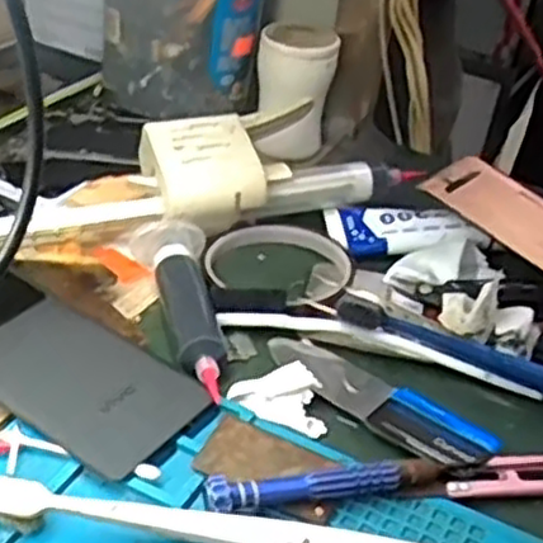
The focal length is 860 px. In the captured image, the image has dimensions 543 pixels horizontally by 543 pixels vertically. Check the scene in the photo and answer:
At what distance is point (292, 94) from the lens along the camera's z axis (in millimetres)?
604

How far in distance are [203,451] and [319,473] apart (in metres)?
0.052

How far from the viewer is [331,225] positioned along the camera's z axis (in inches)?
21.27

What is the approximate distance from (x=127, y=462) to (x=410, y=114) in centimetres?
37.3

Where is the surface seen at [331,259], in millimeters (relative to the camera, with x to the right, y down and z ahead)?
(35, -7, 512)

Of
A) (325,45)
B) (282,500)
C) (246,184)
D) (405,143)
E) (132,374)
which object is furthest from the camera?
(405,143)

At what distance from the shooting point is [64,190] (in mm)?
529

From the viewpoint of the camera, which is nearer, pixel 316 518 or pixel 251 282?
pixel 316 518

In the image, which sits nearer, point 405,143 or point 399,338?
point 399,338

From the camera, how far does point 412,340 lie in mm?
443

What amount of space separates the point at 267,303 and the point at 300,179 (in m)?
0.113

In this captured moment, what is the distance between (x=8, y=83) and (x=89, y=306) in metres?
0.297

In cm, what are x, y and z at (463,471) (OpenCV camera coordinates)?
(8.4, 8.8, 37.9)

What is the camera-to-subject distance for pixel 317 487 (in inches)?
13.86

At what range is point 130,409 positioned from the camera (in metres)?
0.384

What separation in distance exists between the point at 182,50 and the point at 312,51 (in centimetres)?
8.8

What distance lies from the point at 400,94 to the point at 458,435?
310mm

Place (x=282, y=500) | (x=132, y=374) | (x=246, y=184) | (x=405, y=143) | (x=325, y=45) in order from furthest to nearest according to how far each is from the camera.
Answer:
1. (x=405, y=143)
2. (x=325, y=45)
3. (x=246, y=184)
4. (x=132, y=374)
5. (x=282, y=500)

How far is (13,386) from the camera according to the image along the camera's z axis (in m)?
0.382

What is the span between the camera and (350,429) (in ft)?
1.322

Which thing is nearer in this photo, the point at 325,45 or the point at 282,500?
the point at 282,500

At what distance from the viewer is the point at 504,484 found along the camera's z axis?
375mm

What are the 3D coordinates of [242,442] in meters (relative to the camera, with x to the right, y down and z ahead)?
(-0.012, 0.075, 0.374)
